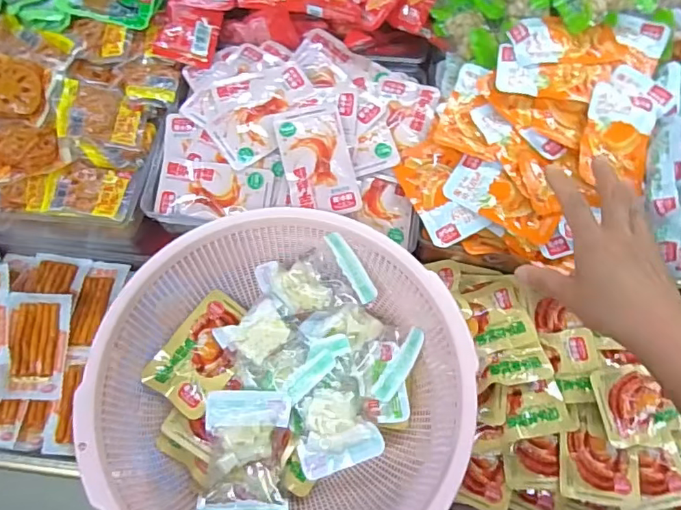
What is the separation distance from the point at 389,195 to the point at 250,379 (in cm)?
24.6

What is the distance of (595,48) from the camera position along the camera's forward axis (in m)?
0.581

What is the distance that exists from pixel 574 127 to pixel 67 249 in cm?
61.3

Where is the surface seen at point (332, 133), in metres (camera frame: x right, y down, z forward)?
(-0.009, -0.134, 0.581)

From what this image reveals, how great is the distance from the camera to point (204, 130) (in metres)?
0.597

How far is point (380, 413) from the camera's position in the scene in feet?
1.610

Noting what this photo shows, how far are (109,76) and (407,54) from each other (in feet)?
1.218

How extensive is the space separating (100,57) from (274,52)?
0.672 feet

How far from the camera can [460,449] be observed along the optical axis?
41.1cm

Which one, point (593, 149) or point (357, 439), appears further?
point (593, 149)

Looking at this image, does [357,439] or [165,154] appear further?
[165,154]

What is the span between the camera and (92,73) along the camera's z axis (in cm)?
61.5

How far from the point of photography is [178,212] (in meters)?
0.584

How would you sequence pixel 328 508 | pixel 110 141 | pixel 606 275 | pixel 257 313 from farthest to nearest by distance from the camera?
1. pixel 110 141
2. pixel 257 313
3. pixel 328 508
4. pixel 606 275

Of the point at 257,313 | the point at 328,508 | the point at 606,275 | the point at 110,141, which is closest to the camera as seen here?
the point at 606,275

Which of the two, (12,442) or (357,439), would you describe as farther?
(12,442)

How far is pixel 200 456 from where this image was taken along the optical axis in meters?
0.472

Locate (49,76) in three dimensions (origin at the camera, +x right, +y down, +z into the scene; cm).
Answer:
(-33.5, -20.5, 58.8)

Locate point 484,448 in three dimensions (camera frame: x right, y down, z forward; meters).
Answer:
(0.144, 0.195, 0.536)

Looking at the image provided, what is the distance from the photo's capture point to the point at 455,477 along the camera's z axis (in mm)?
402

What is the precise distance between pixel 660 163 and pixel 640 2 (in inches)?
7.46

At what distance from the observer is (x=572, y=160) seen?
55.5cm

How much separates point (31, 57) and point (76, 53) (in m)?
0.053
